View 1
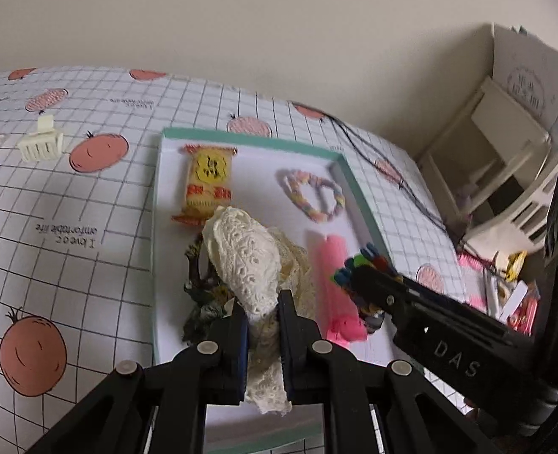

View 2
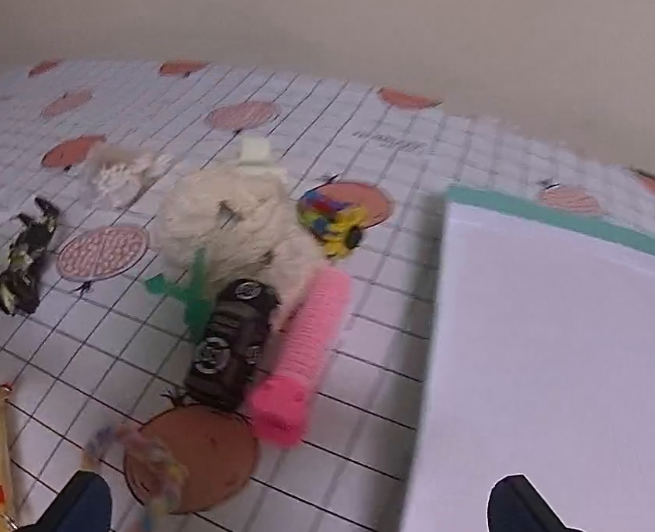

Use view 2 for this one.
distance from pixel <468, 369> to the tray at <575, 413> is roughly 73 mm
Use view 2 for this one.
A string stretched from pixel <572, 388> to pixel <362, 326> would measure 138 mm.
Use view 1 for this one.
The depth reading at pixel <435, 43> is 361 mm.
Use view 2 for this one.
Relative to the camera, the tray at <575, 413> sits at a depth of 248 mm.
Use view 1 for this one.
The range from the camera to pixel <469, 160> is 586 mm.
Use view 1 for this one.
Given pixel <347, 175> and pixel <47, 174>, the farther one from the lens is pixel <347, 175>.
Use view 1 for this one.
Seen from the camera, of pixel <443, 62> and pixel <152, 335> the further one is pixel <443, 62>.
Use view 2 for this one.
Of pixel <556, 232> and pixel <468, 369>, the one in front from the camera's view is pixel <468, 369>.
